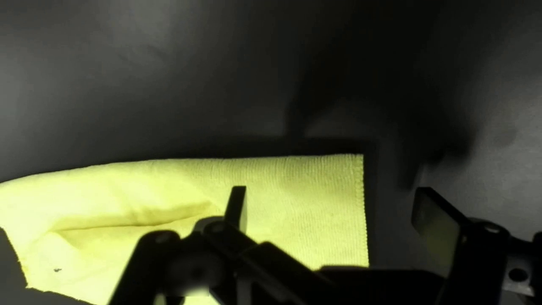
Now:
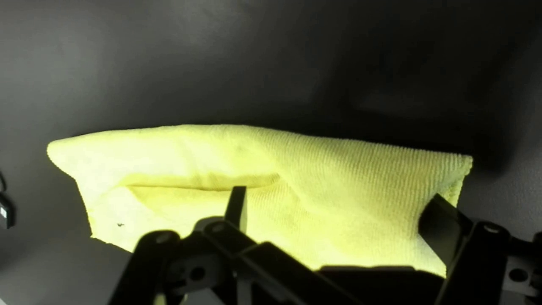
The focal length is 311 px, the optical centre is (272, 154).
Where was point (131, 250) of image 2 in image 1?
[71, 295]
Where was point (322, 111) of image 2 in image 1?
[239, 140]
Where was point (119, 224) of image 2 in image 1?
[56, 270]
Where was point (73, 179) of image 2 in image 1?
[3, 229]
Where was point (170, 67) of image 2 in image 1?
[91, 108]
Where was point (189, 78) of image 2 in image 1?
[112, 118]
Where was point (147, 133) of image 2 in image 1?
[75, 174]
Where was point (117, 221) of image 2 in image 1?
[54, 266]
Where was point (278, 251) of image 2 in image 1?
on the gripper
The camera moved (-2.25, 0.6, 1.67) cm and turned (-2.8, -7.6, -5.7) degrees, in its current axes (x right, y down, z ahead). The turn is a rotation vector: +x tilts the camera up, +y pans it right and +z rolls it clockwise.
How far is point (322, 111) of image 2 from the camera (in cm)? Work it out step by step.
Match in image 1: (239, 140)
Lens distortion: small
With the camera's turn undone = (239, 140) rotated by (2.8, 7.6, 5.7) degrees = (283, 124)
Parallax in x = 283 - 322 = -39 px
Pixels from centre = 283 - 272 = 11 px
Depth = (focal length * move right - pixels from centre * move ahead) / parallax = (311 * (-2.25) - 11 * 1.67) / (-39) = (-699.75 - 18.37) / (-39) = -718.12 / (-39) = 18.4 cm
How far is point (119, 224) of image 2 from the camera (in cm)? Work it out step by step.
Match in image 1: (56, 270)
Lens distortion: small
With the camera's turn undone = (56, 270) rotated by (2.8, 7.6, 5.7) degrees = (106, 227)
Parallax in x = 106 - 119 = -13 px
Pixels from centre = 106 - 272 = -166 px
Depth = (focal length * move right - pixels from centre * move ahead) / parallax = (311 * (-2.25) - (-166) * 1.67) / (-13) = (-699.75 - (-277.22)) / (-13) = -422.53 / (-13) = 32.5 cm
